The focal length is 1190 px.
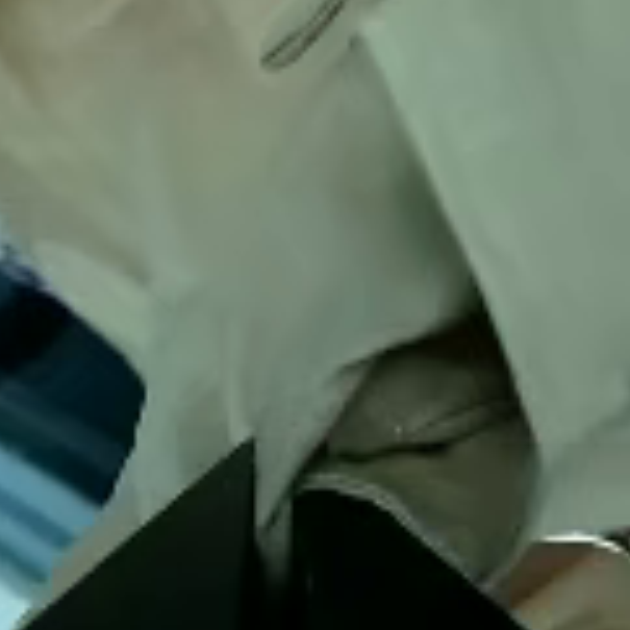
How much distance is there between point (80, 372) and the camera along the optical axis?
17.96 inches

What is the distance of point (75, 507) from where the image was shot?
0.451 m

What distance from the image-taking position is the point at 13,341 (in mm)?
469

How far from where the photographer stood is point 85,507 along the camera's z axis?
44.8 centimetres
